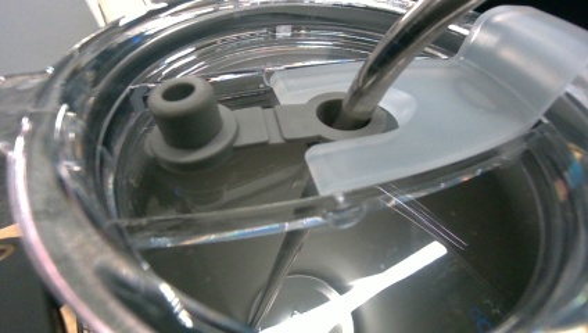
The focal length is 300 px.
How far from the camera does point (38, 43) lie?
1249 mm
